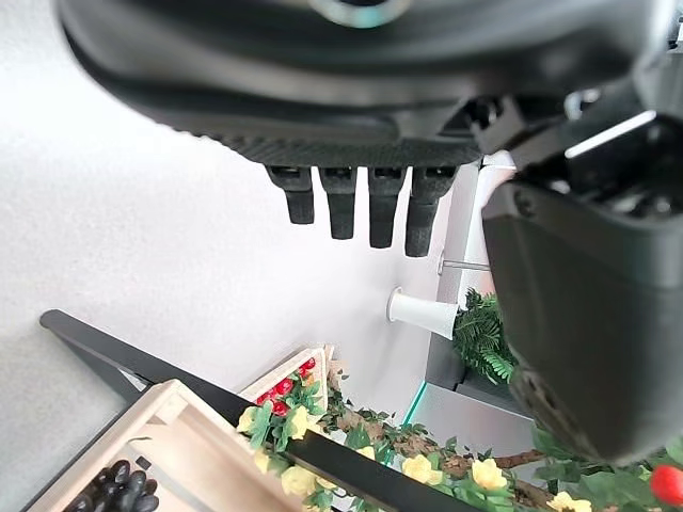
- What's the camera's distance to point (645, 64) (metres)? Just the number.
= 0.044
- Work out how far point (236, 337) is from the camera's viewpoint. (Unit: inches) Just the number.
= 37.8
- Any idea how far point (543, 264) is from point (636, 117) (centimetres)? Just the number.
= 2.9
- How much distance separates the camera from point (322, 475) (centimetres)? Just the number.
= 34.3
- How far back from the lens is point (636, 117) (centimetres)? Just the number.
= 5.2
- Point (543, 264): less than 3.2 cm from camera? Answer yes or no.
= no
